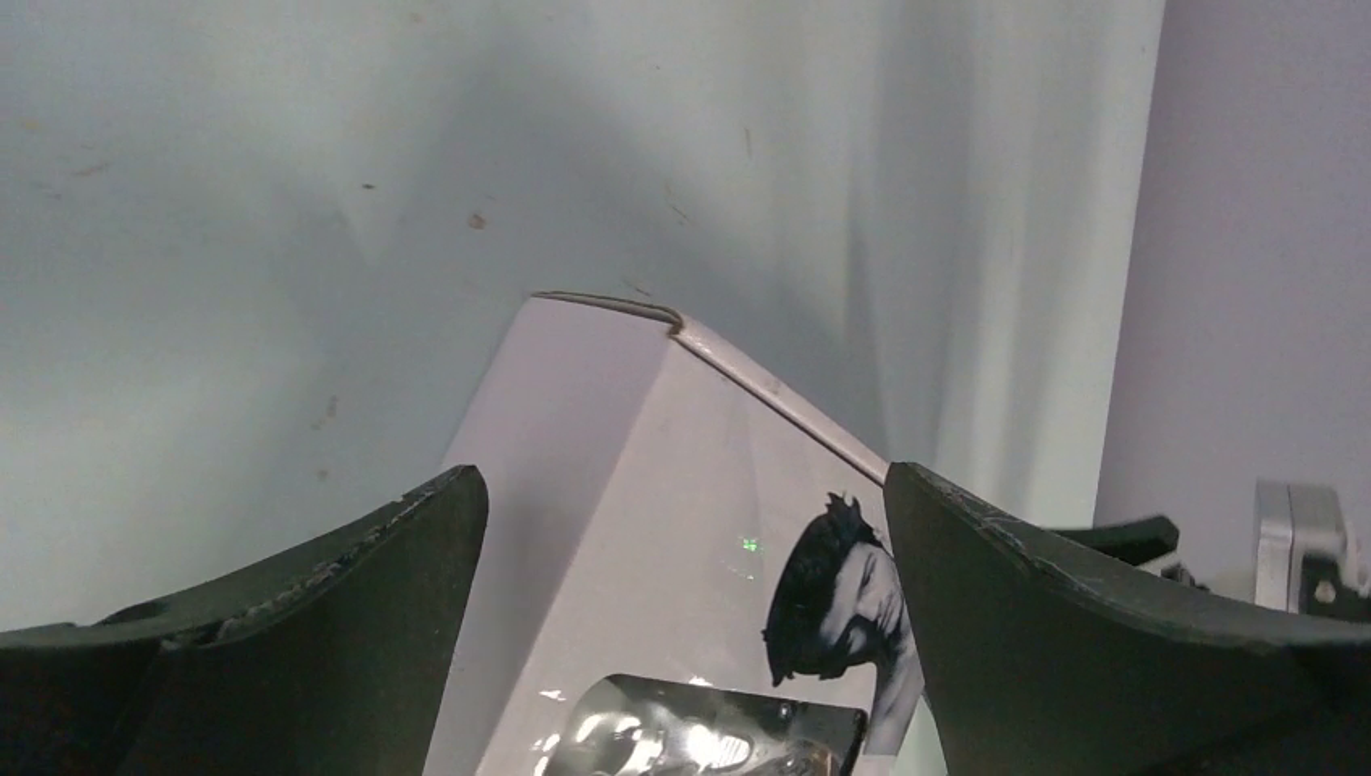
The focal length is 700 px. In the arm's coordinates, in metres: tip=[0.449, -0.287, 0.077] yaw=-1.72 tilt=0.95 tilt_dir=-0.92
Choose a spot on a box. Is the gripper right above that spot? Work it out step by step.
Box: at (683, 485)
Spot straight below the gripper: (682, 478)
Error right in the image ≈ -0.002 m
Error up in the image ≈ -0.001 m
Image right, in the arm's axes = (cos(yaw), sin(yaw)) = (cos(-1.72), sin(-1.72)) = (-0.149, -0.989)
Image up, in the arm's axes = (-sin(yaw), cos(yaw)) = (0.989, -0.149)
Move = error right · image right + error up · image up = -0.002 · (-0.149, -0.989) + (-0.001) · (0.989, -0.149) = (-0.001, 0.002) m
New position = tip + move = (0.449, -0.287) + (-0.001, 0.002) = (0.448, -0.285) m
Length of the move = √((-0.001)² + 0.002²) = 0.002 m
Lined up (within 0.02 m)? 0.002 < 0.02, so yes
